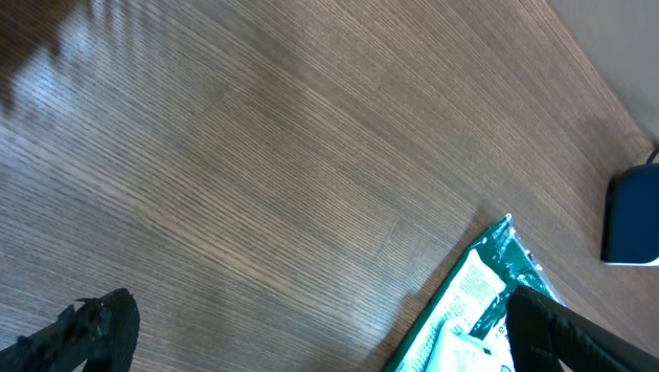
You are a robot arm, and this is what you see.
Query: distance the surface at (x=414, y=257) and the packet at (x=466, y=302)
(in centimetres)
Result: Roughly 6 cm
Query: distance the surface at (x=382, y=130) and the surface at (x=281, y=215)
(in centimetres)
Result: Roughly 10 cm
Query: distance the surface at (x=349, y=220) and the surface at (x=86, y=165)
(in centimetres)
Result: Roughly 17 cm
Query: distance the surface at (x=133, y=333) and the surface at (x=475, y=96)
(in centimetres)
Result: Roughly 31 cm
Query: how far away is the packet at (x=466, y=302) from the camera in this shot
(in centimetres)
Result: Roughly 30 cm
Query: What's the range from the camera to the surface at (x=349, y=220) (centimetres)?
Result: Roughly 26 cm
